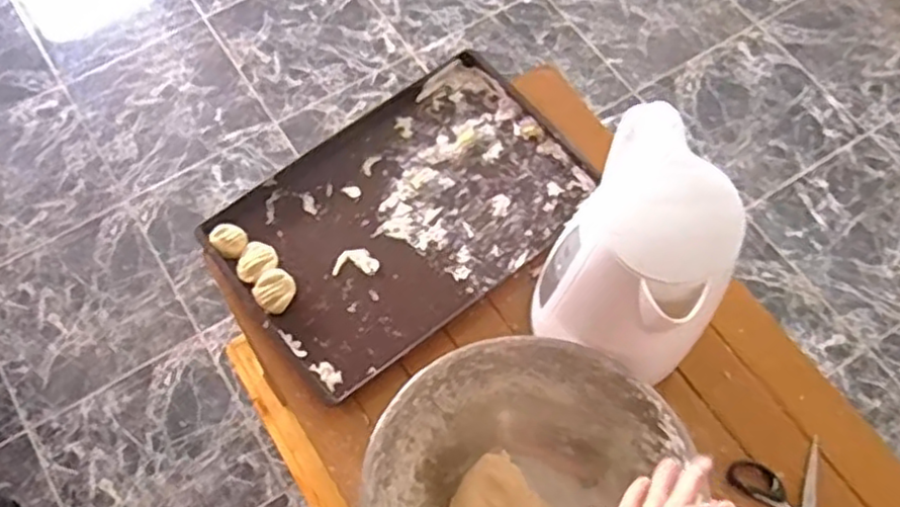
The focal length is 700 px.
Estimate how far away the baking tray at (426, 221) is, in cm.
73.5
